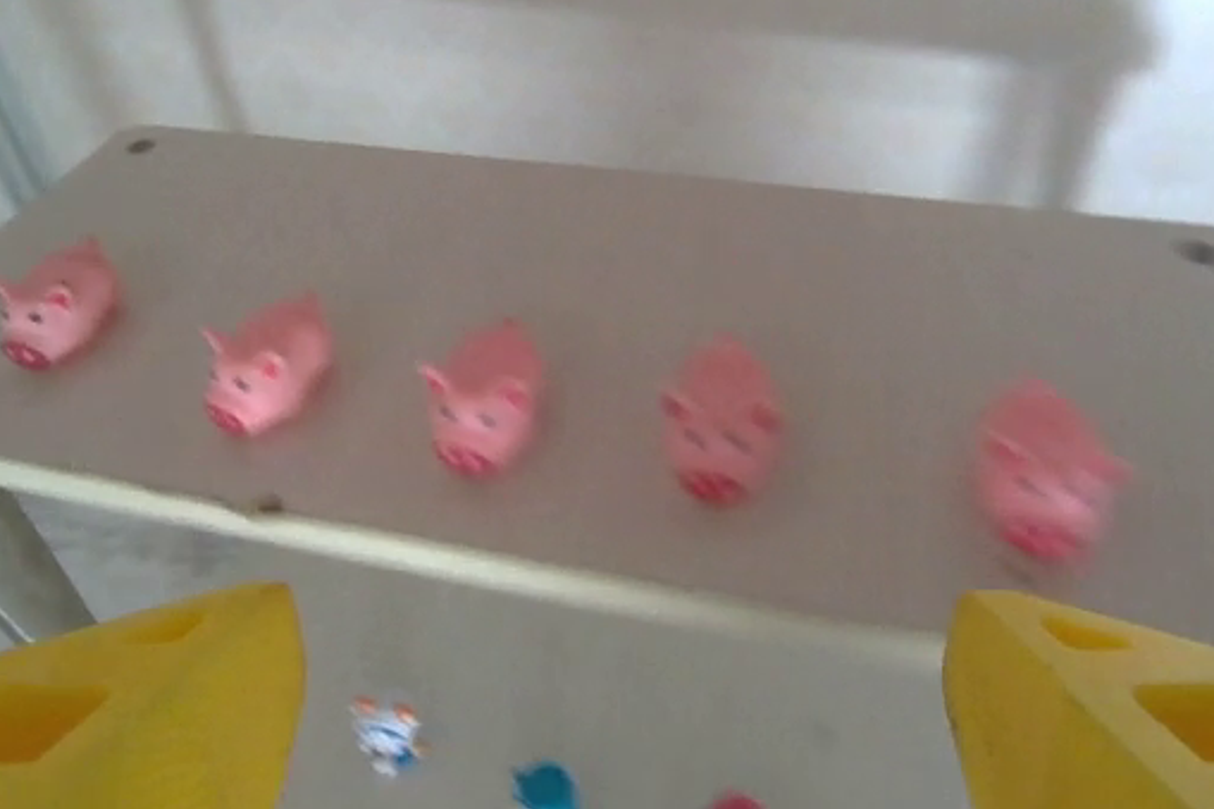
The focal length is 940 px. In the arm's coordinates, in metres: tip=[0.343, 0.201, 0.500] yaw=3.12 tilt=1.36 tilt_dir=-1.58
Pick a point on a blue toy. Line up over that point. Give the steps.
Blue toy: at (547, 800)
Going straight down, the gripper lands: below the picture
Offset right in the picture: about -0.050 m
Offset up in the picture: about 0.148 m
Picture right, in the arm's axes = (cos(yaw), sin(yaw)) = (cos(3.12), sin(3.12)) = (-1.000, 0.022)
Picture up, in the arm's axes = (-sin(yaw), cos(yaw)) = (-0.022, -1.000)
Move = offset right * picture right + offset up * picture up = -0.050 * (-1.000, 0.022) + 0.148 * (-0.022, -1.000) = (0.047, -0.149) m
New position = tip + move = (0.343, 0.201) + (0.047, -0.149) = (0.390, 0.052) m
Distance to move = sqrt(0.047^2 + (-0.149)^2) = 0.156 m
Lined up before moving (within 0.02 m)? 0.156 >= 0.02, so no
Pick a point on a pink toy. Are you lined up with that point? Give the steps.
Pink toy: at (63, 301)
Going straight down, the gripper lands: below the picture
Offset right in the picture: about -0.199 m
Offset up in the picture: about 0.196 m
Picture right, in the arm's axes = (cos(yaw), sin(yaw)) = (cos(3.12), sin(3.12)) = (-1.000, 0.022)
Picture up, in the arm's axes = (-sin(yaw), cos(yaw)) = (-0.022, -1.000)
Move = offset right * picture right + offset up * picture up = -0.199 * (-1.000, 0.022) + 0.196 * (-0.022, -1.000) = (0.195, -0.200) m
New position = tip + move = (0.343, 0.201) + (0.195, -0.200) = (0.538, 0.001) m
Distance to move = sqrt(0.195^2 + (-0.200)^2) = 0.279 m
Lined up (within 0.02 m)? 0.279 >= 0.02, so no
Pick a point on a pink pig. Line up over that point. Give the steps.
Pink pig: at (721, 402)
Going straight down, the gripper lands: below the picture
Offset right in the picture: about 0.023 m
Offset up in the picture: about 0.140 m
Picture right, in the arm's axes = (cos(yaw), sin(yaw)) = (cos(3.12), sin(3.12)) = (-1.000, 0.022)
Picture up, in the arm's axes = (-sin(yaw), cos(yaw)) = (-0.022, -1.000)
Move = offset right * picture right + offset up * picture up = 0.023 * (-1.000, 0.022) + 0.140 * (-0.022, -1.000) = (-0.026, -0.139) m
New position = tip + move = (0.343, 0.201) + (-0.026, -0.139) = (0.317, 0.062) m
Distance to move = sqrt((-0.026)^2 + (-0.139)^2) = 0.141 m
Lined up before moving (within 0.02 m)? 0.141 >= 0.02, so no
